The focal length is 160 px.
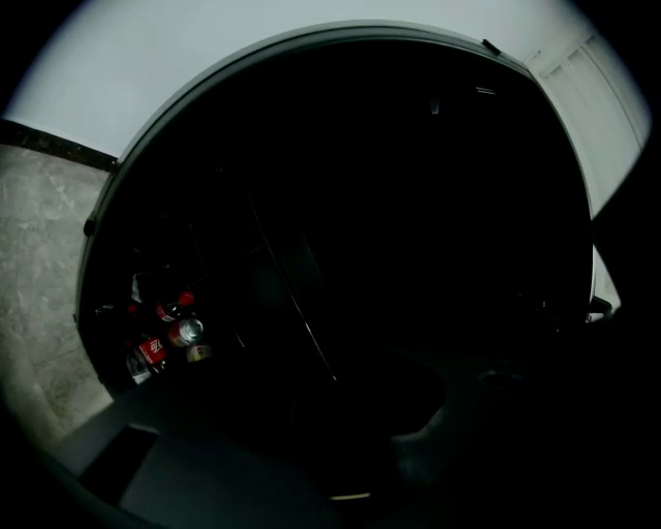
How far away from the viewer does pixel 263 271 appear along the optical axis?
0.354 meters
